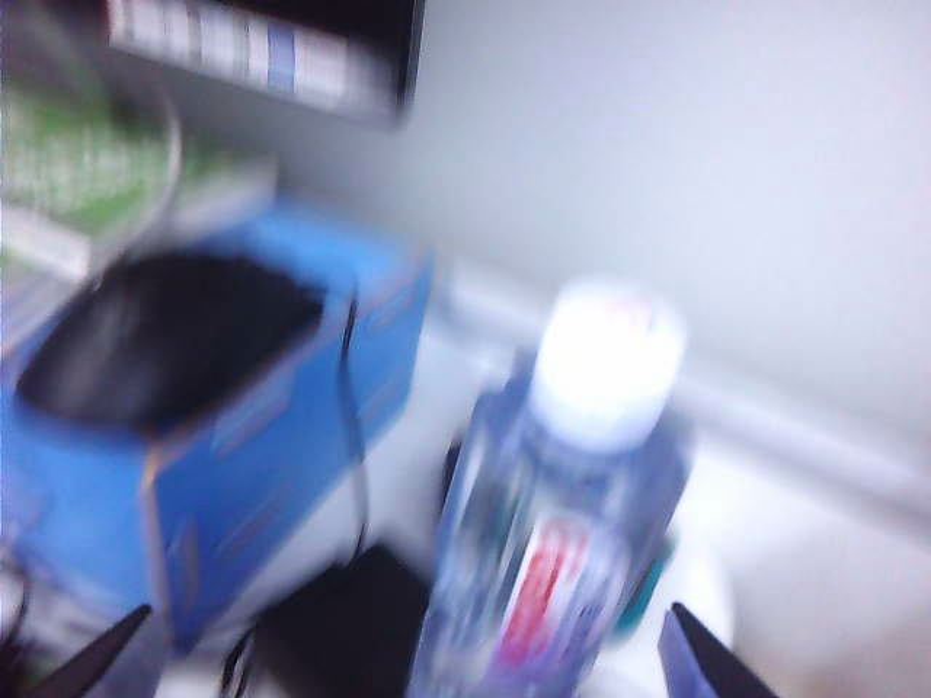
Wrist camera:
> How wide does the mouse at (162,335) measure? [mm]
71 millimeters
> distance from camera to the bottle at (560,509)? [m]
0.156 meters
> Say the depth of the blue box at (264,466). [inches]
11.4 inches
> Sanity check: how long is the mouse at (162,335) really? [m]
0.100 meters
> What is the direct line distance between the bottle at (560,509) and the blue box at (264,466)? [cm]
17.4 centimeters
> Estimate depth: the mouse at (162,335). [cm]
24.4 centimeters
